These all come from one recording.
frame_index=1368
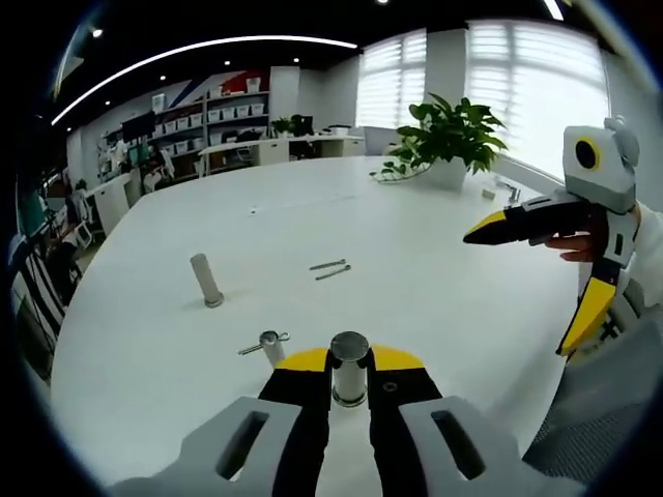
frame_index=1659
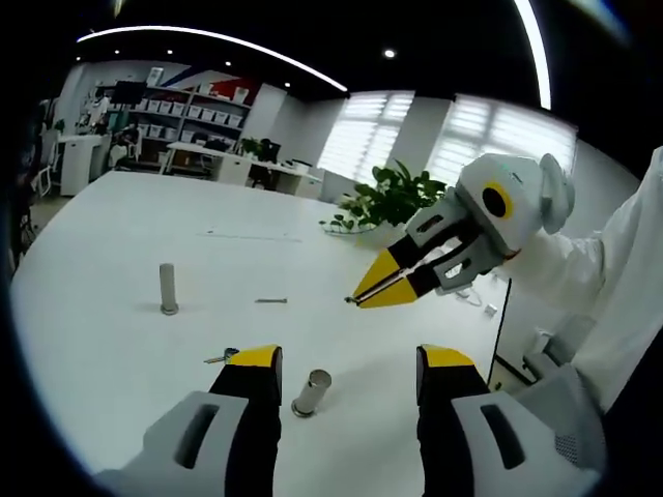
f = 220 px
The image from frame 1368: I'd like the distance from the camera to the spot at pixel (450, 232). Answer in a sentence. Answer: The spot at pixel (450, 232) appears at a camera distance of 0.42m.
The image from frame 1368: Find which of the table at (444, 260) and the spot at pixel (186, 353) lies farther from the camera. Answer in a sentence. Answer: As for the table at (444, 260) and the spot at pixel (186, 353), the farther away is the table at (444, 260).
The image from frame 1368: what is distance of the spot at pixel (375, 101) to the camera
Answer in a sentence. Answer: Measured from the camera, the spot at pixel (375, 101) is 3.13m away.
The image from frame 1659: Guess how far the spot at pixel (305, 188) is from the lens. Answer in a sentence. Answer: The camera depth at the spot at pixel (305, 188) is 3.17m.
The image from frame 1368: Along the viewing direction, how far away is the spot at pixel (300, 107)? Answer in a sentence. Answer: The camera is separated from the spot at pixel (300, 107) by 4.34m.
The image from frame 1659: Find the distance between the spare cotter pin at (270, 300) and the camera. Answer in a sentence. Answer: The spare cotter pin at (270, 300) is at a depth of 0.33m.
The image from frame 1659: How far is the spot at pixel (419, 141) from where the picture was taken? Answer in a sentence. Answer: The camera sees the spot at pixel (419, 141) at a depth of 2.57m.
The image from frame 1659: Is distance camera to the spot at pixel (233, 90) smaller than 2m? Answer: no
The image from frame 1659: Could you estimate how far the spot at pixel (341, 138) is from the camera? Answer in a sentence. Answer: The spot at pixel (341, 138) has a depth from the camera of 3.75m.
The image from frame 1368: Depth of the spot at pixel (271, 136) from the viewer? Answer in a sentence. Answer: The distance from the camera to the spot at pixel (271, 136) is 3.05m.
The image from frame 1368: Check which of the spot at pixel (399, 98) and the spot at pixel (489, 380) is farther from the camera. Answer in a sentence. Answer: Of the spot at pixel (399, 98) and the spot at pixel (489, 380), the more remote from the camera is the spot at pixel (399, 98).
